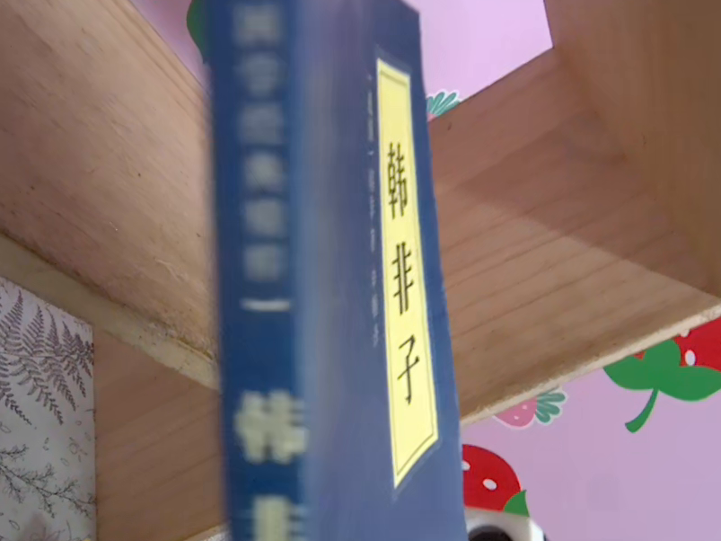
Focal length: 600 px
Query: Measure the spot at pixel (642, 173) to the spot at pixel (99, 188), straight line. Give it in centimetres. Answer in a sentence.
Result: That's roughly 29.1 cm.
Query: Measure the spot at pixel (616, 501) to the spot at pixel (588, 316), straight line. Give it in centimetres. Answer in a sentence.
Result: That's roughly 41.6 cm.
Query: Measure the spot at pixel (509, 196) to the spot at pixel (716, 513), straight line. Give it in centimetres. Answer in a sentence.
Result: That's roughly 44.6 cm.
